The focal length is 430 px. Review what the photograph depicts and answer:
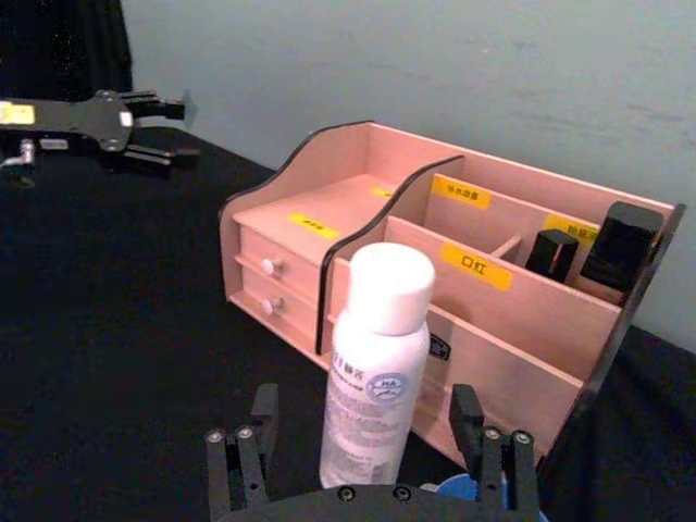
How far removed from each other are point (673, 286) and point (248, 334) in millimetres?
373

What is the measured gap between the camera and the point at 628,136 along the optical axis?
363 millimetres

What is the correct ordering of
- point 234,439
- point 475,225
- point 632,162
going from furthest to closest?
point 632,162 → point 475,225 → point 234,439

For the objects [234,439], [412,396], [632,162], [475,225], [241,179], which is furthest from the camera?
[241,179]

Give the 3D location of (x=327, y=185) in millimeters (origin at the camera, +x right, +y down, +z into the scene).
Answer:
(-17, -74, 420)

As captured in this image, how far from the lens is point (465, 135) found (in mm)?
461

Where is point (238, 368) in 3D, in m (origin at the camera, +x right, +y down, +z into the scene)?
(-0.078, 0.078, 0.313)

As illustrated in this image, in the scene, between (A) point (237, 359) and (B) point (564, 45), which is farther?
(B) point (564, 45)

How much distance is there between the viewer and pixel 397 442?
0.681ft

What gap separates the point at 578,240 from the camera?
265mm

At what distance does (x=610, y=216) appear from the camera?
9.31 inches

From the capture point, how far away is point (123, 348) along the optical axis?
321 millimetres

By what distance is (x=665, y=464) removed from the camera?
0.266 metres

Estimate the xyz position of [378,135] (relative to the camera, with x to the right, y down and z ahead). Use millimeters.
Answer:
(34, -127, 431)

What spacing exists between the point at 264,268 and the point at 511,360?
187 millimetres

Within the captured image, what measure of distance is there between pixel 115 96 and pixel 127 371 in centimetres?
25.1

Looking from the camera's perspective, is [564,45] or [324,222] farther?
[564,45]

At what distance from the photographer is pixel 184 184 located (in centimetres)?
61.0

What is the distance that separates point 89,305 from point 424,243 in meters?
0.283

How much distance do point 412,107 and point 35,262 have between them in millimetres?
424

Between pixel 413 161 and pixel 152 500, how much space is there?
0.337m

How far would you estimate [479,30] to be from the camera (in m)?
0.415
